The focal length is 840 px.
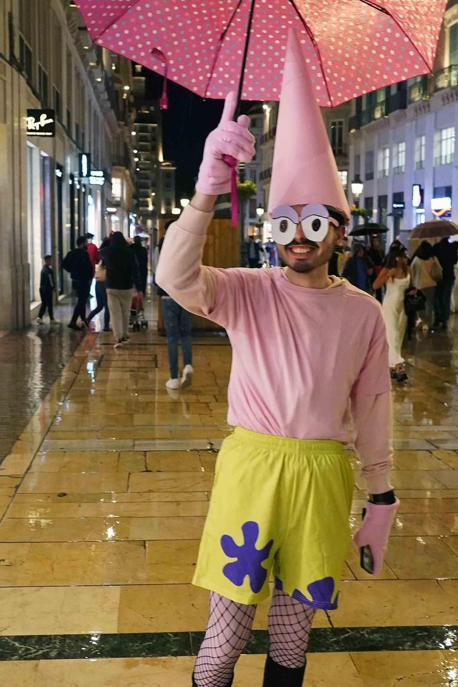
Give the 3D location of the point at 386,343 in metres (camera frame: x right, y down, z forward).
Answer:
(0.47, 0.00, 2.52)

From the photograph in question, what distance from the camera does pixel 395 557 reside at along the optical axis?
4.80 m

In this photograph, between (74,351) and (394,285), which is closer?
(394,285)

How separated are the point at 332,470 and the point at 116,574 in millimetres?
2315

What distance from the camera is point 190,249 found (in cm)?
242

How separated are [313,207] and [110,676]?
214 centimetres

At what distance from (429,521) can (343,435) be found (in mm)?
3047

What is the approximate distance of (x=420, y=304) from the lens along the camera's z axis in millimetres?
11042

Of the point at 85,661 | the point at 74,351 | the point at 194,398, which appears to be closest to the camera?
the point at 85,661

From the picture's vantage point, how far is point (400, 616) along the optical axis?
4.04m

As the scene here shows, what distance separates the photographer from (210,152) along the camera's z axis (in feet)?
7.67

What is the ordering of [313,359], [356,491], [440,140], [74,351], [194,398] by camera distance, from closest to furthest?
[313,359] → [356,491] → [194,398] → [74,351] → [440,140]

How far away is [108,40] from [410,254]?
1718cm

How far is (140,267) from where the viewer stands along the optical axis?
16.4 metres

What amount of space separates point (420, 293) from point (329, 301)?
876cm

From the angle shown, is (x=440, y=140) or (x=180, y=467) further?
(x=440, y=140)

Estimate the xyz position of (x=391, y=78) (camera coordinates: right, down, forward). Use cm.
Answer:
(62, -101, 319)

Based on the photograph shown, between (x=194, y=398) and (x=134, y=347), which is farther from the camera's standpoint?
(x=134, y=347)

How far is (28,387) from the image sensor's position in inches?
393

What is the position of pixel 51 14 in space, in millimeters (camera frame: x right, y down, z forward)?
(-5018, -9318, 23558)

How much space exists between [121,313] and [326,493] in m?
11.5

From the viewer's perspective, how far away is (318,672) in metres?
3.55

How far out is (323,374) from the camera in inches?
99.4
